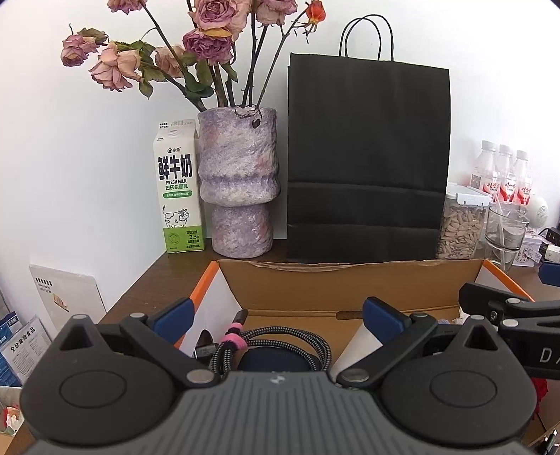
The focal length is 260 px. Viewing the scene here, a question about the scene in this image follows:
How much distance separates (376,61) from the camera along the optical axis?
324 millimetres

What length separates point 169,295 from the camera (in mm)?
332

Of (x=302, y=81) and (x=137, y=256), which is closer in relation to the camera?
(x=302, y=81)

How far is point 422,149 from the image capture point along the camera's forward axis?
13.54 inches

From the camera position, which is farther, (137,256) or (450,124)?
(137,256)

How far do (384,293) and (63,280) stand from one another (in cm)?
93.3

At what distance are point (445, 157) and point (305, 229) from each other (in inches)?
9.78

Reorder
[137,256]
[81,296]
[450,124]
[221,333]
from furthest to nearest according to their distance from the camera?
[81,296], [137,256], [450,124], [221,333]

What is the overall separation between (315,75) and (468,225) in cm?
35.4

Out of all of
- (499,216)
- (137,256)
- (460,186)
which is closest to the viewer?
(499,216)

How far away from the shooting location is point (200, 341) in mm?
192

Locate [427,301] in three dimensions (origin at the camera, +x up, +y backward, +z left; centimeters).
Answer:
(-9.0, -27.9, -18.1)

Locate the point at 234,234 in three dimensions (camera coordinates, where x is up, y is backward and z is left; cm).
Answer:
(-1.2, -42.2, 7.3)

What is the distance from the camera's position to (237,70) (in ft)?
1.33

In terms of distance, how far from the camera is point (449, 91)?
0.30 metres

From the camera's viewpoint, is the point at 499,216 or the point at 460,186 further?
the point at 460,186

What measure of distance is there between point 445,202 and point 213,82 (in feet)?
1.33

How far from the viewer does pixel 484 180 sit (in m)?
0.40

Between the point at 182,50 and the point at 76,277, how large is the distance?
0.72m

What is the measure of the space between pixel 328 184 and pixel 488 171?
0.35 metres

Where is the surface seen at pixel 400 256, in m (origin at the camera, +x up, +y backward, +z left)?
(-0.047, -0.404, -0.200)

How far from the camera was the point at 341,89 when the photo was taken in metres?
0.34

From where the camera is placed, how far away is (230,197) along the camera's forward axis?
38.2cm
